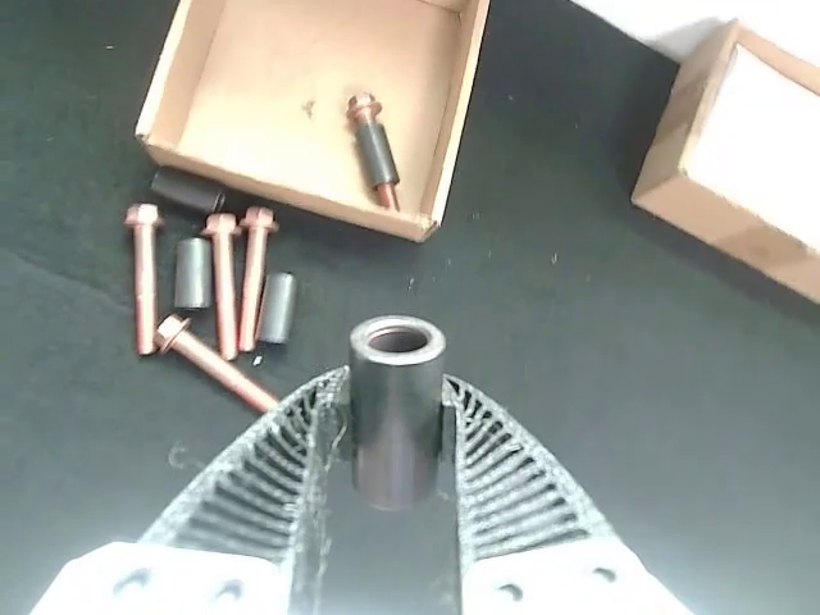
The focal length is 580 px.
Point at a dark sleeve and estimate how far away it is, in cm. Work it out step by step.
Pixel: (397, 429)
Endpoints: (397, 315), (397, 510)
Size in the image = 510 - 315 = 195 px
Physical size ≈ 4.2 cm
Depth = focal length × physical size / size in the image = 580 × 4.2 / 195 = 12.5 cm
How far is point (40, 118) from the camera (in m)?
0.33
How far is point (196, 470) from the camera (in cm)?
31.0
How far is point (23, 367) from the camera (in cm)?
30.6
